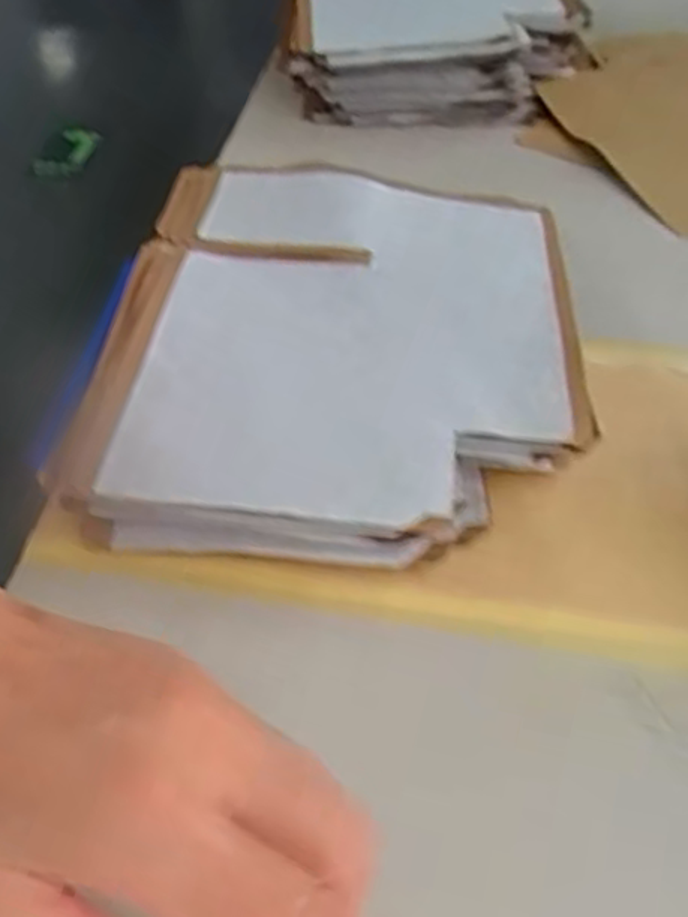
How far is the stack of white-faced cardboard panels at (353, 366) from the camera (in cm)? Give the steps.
Edges: (65, 433), (596, 433)
True size ≈ 25.0 cm
Size in pixels = 596 − 65 = 531 px
Focal length ≈ 860 px
Depth = focal length × true size ÷ size in pixels = 860 × 25.0 ÷ 531 = 40.5 cm
